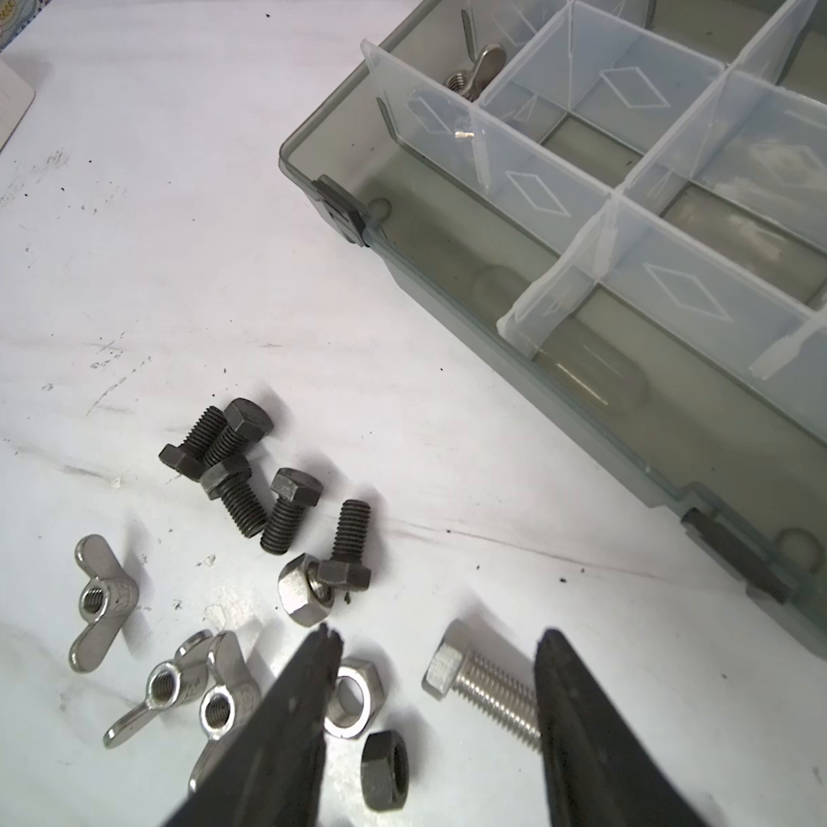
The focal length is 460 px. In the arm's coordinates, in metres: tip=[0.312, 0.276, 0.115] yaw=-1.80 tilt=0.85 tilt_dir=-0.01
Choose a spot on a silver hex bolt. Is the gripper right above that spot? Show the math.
Silver hex bolt: pixel (494, 690)
Where the gripper would land: (485, 612)
Offset right in the picture ≈ 0.004 m
Offset up in the picture ≈ -0.023 m
Picture right, in the arm's axes = (cos(yaw), sin(yaw)) = (cos(-1.80), sin(-1.80)) = (-0.227, -0.974)
Picture up, in the arm's axes = (-sin(yaw), cos(yaw)) = (0.974, -0.227)
Move = offset right × picture right + offset up × picture up = 0.004 × (-0.227, -0.974) + (-0.023) × (0.974, -0.227) = (-0.023, 0.001) m
New position = tip + move = (0.312, 0.276) + (-0.023, 0.001) = (0.289, 0.277) m
Distance to move = √((-0.023)² + 0.001²) = 0.023 m
Lined up (within 0.02 m)? 0.023 ≥ 0.02, so no
